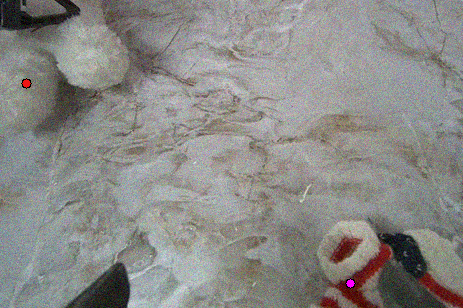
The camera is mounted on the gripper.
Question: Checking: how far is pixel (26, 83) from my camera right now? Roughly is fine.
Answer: 28 centimetres

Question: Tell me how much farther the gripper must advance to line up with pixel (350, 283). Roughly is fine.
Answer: 4 centimetres

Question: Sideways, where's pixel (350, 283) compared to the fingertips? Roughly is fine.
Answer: right by 6 centimetres

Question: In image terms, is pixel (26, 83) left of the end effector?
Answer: yes

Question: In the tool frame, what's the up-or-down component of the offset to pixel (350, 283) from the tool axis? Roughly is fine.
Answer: down by 6 centimetres

